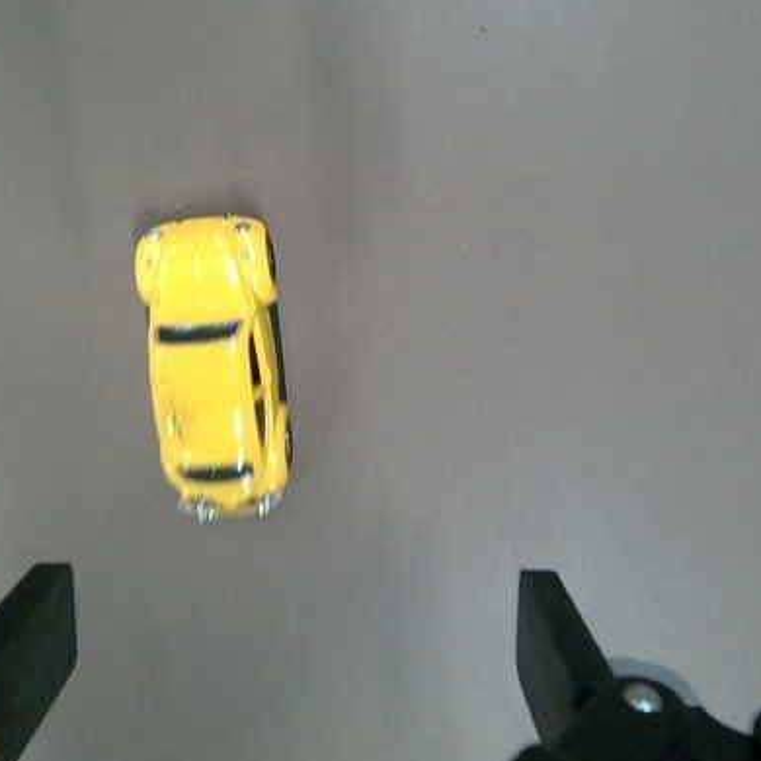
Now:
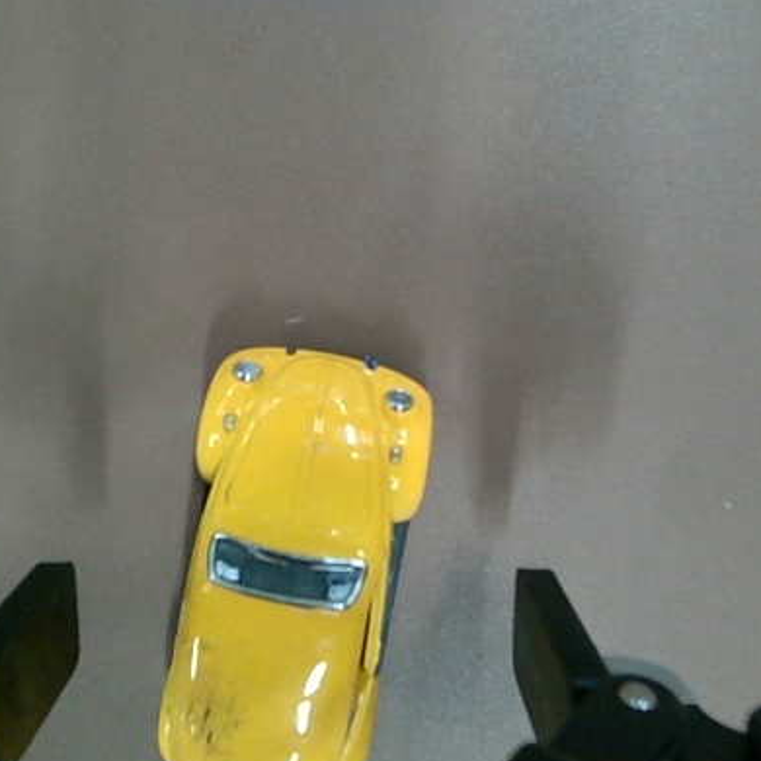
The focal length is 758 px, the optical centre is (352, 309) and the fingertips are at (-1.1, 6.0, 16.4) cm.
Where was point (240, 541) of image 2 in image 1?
[170, 324]
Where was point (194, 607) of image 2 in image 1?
[154, 367]
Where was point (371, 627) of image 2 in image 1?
[259, 355]
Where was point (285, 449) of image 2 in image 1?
[183, 269]
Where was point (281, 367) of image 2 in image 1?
[174, 229]
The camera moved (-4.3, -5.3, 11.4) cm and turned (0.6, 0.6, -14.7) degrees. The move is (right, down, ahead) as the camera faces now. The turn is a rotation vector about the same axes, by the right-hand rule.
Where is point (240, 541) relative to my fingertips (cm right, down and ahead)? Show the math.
Same point in image 1: (170, 324)
Lens distortion: small
Corrected for the turn = (170, 324) rotated by (-0.6, -0.6, 14.7) degrees = (163, 284)
Disparity in y = 284 − 541 = -257 px
Pixels from centre = 284 − 309 = -25 px
Depth = (focal length × move down − pixels from centre × move ahead) / disparity = (758 × (-5.3) − (-25) × 11.4) / (-257) = (-4017.4 − (-285)) / (-257) = -3732.4 / (-257) = 14.5 cm
Right of the camera = (x − centre x) × depth / focal length = (240 − 352) × 14.5 / 758 = -2.1 cm
Down from the camera = (y − centre y) × depth / focal length = (541 − 309) × 14.5 / 758 = 4.4 cm
Offset = (right, down, depth) − fingertips = (-2.1, 4.4, 14.5) − (-1.1, 6.0, 16.4) = (-1.0, -1.6, -1.9) cm
Would closing now pinch that exact spot? maybe
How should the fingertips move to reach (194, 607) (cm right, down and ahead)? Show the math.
Same point in image 1: (154, 367)
Lens distortion: small
Corrected for the turn = (154, 367) rotated by (-0.6, -0.6, 14.7) degrees = (136, 322)
Disparity in y = 322 − 607 = -285 px
Pixels from centre = 322 − 309 = 13 px
Depth = (focal length × move down − pixels from centre × move ahead) / disparity = (758 × (-5.3) − 13 × 11.4) / (-285) = (-4017.4 − 148.2) / (-285) = -4165.6 / (-285) = 14.6 cm
Right of the camera = (x − centre x) × depth / focal length = (194 − 352) × 14.6 / 758 = -3.0 cm
Down from the camera = (y − centre y) × depth / focal length = (607 − 309) × 14.6 / 758 = 5.7 cm
Offset = (right, down, depth) − fingertips = (-3.0, 5.7, 14.6) − (-1.1, 6.0, 16.4) = (-1.9, -0.3, -1.8) cm
Would closing now pinch that exact spot? yes
